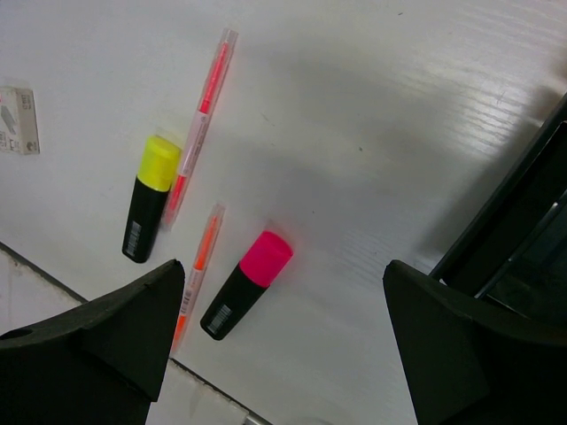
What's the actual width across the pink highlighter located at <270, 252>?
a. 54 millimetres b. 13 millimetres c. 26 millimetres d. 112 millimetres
c. 26 millimetres
